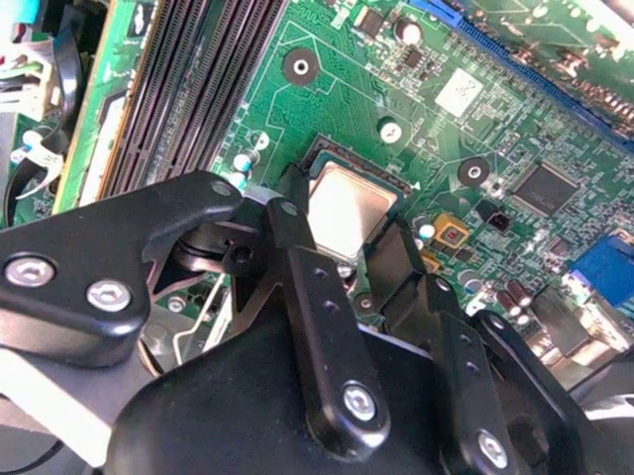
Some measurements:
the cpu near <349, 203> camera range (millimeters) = 149
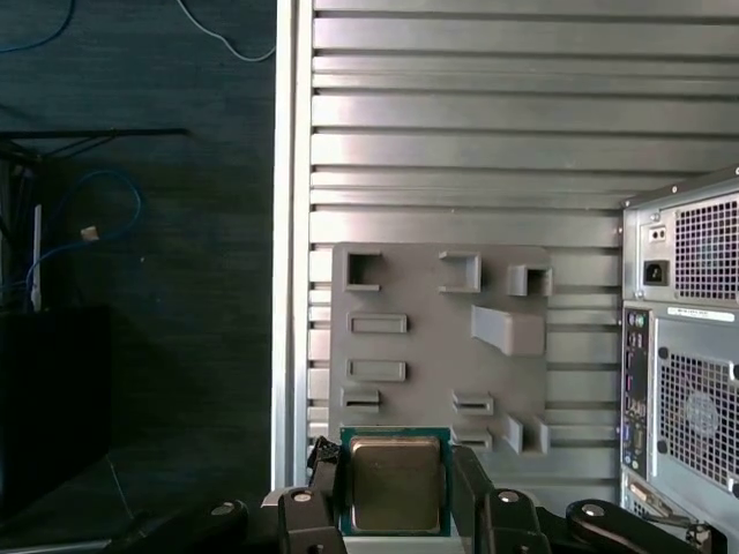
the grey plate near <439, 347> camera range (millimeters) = 461
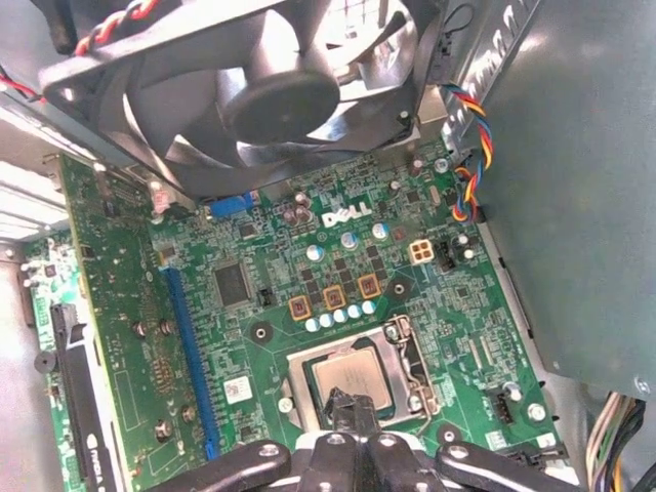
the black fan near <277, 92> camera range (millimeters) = 113
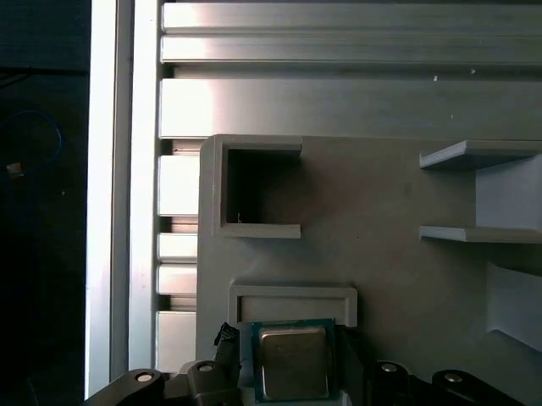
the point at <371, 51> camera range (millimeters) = 172
